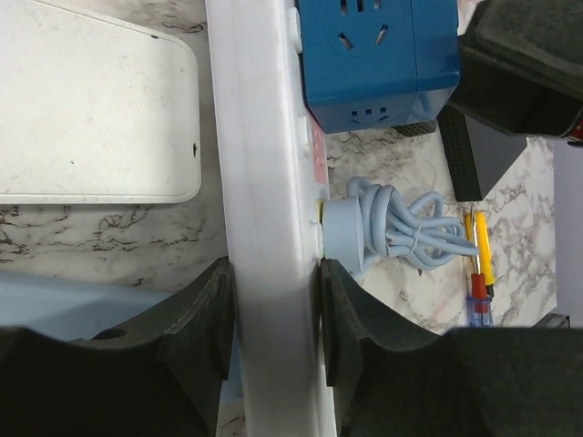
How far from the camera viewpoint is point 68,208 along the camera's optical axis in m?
0.141

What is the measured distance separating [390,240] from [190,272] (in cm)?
12.9

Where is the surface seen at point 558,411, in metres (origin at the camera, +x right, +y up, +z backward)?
(0.022, -0.015, -0.029)

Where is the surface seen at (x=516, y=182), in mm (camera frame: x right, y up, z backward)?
(307, 56, -488)

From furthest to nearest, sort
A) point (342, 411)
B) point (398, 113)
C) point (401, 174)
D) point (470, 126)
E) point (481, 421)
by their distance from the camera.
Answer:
point (470, 126) → point (401, 174) → point (398, 113) → point (342, 411) → point (481, 421)

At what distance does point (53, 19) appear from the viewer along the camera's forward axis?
4.70 inches

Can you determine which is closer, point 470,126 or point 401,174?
point 401,174

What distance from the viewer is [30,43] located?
0.115 m

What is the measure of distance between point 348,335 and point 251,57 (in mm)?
100

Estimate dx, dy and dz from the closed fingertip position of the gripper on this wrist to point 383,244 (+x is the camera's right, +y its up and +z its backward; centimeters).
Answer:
(5.7, 0.7, -5.2)

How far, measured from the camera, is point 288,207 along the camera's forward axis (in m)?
0.125

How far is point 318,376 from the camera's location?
0.131 metres

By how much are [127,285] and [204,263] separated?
0.037 m

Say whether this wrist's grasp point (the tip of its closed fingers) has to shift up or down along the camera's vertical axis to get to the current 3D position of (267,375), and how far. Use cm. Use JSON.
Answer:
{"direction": "down", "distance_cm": 3.7}

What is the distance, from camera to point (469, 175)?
0.341 metres

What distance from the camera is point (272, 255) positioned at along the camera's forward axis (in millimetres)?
127

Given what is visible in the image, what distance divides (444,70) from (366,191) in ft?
0.279

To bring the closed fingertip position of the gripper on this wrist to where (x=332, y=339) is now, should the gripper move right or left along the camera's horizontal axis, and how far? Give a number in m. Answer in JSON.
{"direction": "right", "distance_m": 0.017}

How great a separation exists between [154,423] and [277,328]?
0.216 ft

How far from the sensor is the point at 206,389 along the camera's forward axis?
93mm

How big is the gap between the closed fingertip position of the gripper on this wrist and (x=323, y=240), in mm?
23

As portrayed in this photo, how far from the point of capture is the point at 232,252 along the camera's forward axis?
130mm

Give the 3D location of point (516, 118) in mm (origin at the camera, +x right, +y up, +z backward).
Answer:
(125, 59, -200)

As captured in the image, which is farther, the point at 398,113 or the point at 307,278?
the point at 398,113

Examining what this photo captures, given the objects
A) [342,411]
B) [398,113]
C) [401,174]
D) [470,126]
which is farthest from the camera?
[470,126]

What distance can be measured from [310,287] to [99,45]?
117 millimetres
